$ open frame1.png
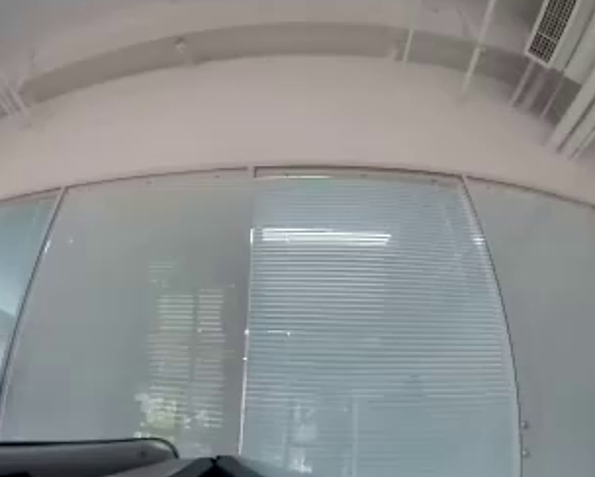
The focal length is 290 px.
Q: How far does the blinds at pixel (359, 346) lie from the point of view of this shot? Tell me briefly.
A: Roughly 41.9 inches.
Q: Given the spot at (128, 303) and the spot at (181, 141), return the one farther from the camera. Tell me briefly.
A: The farther one is the spot at (181, 141).
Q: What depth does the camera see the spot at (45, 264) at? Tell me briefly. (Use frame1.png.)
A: It's 43.2 inches away.
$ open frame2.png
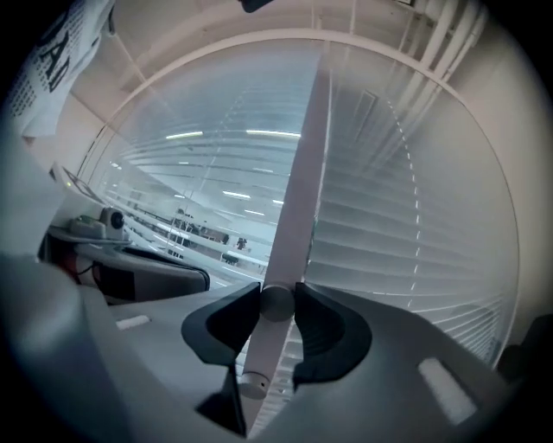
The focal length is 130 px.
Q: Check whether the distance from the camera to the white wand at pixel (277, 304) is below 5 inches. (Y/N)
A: Y.
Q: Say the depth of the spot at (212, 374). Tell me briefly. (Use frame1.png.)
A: Its depth is about 36.9 inches.
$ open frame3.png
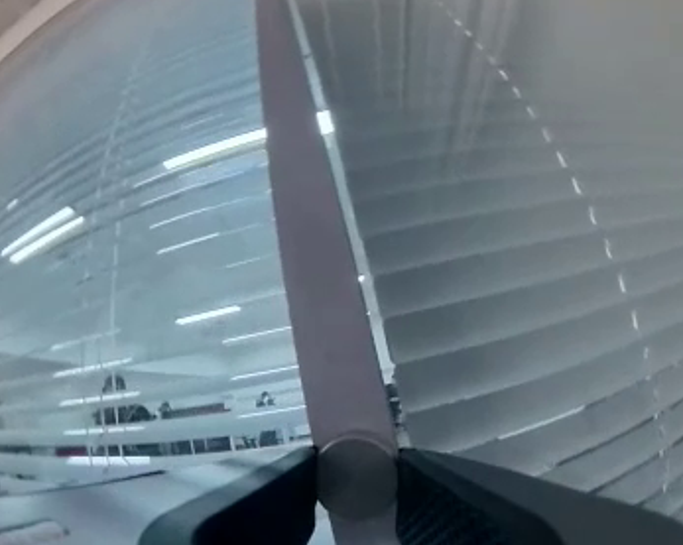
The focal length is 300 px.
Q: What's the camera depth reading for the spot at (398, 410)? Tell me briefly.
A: I'd say 5.3 inches.
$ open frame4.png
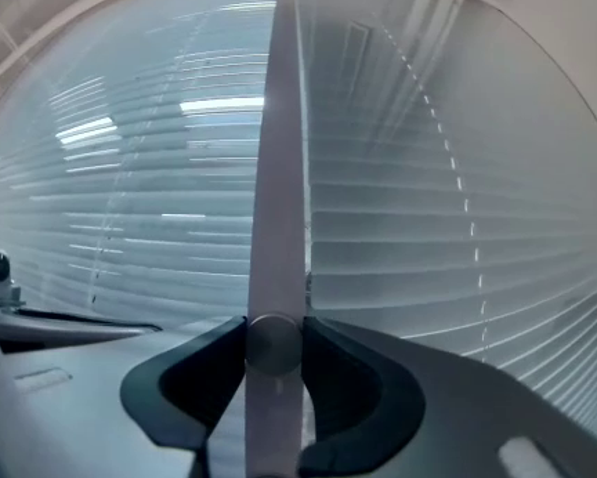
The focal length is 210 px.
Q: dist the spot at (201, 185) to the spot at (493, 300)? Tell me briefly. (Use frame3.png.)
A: Close to 8.2 inches.
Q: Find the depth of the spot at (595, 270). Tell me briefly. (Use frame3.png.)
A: 5.8 inches, roughly.
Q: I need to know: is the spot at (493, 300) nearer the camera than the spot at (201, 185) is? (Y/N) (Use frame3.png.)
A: Y.
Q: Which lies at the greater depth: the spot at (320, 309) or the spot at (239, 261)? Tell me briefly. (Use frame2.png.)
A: The spot at (239, 261) is deeper.
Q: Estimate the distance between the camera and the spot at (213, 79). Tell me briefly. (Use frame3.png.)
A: It's 9.9 inches away.
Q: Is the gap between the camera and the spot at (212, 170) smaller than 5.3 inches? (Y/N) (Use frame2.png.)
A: N.
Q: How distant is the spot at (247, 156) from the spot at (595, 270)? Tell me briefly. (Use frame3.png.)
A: Close to 9.6 inches.
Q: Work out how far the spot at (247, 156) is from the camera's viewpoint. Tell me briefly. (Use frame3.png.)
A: I'd say 8.3 inches.
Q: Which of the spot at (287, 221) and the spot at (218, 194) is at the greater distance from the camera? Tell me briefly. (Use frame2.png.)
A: The spot at (218, 194) is deeper.
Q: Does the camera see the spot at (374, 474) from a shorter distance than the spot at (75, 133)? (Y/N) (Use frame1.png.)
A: Y.
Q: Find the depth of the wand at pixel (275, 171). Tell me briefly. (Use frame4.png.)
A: I'd say 4.6 inches.
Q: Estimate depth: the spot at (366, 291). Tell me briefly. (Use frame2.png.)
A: Roughly 4.9 inches from the viewpoint.
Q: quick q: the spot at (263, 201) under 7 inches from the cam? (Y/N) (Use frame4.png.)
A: Y.
